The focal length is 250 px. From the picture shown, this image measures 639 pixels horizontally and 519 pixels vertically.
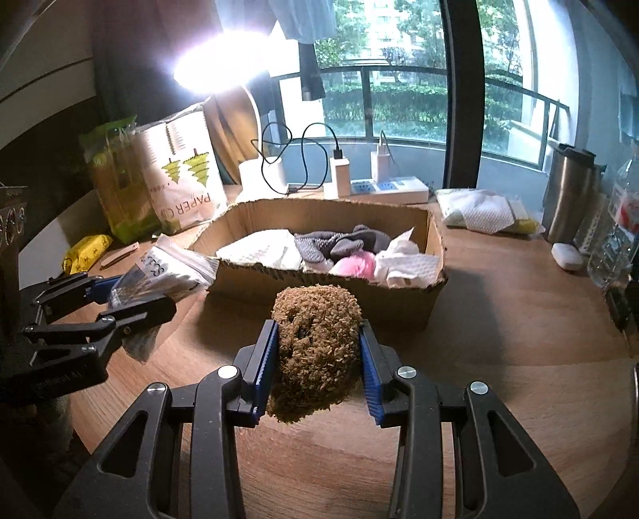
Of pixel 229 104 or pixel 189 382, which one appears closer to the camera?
pixel 189 382

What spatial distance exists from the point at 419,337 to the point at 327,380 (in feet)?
0.484

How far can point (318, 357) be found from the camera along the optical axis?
0.096 m

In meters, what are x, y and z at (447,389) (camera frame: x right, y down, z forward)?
(0.045, 0.044, 0.068)

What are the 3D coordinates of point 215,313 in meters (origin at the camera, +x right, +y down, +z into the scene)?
(-0.113, 0.059, 0.258)

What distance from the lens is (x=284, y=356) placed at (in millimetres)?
102

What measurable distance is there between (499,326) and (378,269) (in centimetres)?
15.2

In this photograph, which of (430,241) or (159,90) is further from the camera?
(159,90)

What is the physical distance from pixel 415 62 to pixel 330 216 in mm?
520

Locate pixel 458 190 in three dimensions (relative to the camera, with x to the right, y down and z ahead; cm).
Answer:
(25.4, -12.5, 37.4)

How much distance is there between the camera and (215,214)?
441 millimetres

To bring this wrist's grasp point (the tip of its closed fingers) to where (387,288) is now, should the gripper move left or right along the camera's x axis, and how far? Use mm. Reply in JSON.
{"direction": "right", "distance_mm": 52}

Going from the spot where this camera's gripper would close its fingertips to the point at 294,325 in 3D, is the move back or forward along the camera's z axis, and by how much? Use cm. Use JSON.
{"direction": "back", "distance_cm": 2.0}

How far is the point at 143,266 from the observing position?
141mm

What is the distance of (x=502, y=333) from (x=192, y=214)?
1.639ft

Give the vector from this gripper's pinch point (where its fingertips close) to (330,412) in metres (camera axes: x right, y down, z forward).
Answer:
(0.010, 0.082, 0.036)

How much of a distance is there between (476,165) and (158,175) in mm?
617

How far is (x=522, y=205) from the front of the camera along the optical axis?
295mm

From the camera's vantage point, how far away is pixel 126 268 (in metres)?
0.346

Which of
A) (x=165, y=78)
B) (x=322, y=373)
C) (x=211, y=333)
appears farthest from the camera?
(x=165, y=78)

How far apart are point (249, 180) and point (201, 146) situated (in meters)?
0.124

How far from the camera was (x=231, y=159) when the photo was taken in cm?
50.7

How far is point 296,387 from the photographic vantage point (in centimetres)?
9.4

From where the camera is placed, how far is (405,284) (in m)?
0.174

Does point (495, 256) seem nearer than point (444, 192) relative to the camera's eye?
Yes

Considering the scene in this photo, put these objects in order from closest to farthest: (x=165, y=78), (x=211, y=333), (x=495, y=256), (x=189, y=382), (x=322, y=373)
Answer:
(x=322, y=373), (x=189, y=382), (x=211, y=333), (x=495, y=256), (x=165, y=78)

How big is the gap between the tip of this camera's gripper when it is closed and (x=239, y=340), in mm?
133
